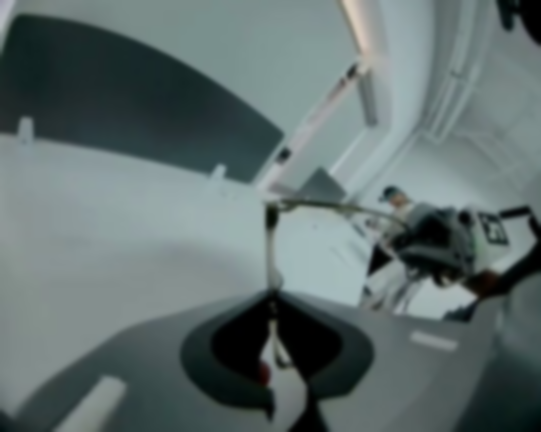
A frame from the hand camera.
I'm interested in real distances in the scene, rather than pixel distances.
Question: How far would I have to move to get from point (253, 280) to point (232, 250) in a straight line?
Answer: around 3.1 inches

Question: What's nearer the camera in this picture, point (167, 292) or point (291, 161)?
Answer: point (167, 292)

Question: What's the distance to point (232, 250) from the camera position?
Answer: around 12.6 inches

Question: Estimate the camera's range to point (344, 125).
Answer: around 45.4 inches

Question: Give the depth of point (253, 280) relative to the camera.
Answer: around 11.5 inches

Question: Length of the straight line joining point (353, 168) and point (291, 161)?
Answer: around 37.7 inches

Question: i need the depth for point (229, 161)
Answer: around 19.2 inches

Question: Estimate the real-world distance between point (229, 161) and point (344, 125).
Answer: around 46.9 inches

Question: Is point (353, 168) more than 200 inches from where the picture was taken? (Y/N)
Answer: N

